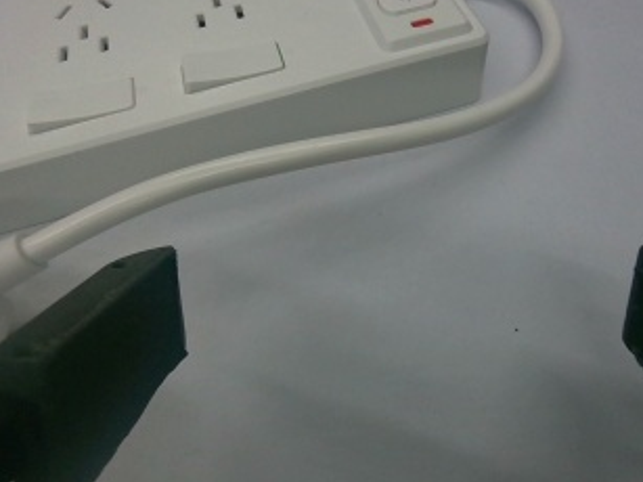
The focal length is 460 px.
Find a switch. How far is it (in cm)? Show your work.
Position in the image: (225, 66)
Endpoints: (183, 75), (279, 51)
Size in pixels = √((279 − 183)² + (75 − 51)²) = 99 px
Physical size ≈ 2.9 cm
Distance from the camera = focal length × physical size / size in pixels = 460 × 2.9 / 99 = 13.5 cm
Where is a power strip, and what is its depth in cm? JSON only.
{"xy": [97, 84], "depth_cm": 13.4}
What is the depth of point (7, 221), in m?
0.13
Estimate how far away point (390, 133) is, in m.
0.12
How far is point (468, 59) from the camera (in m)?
0.14
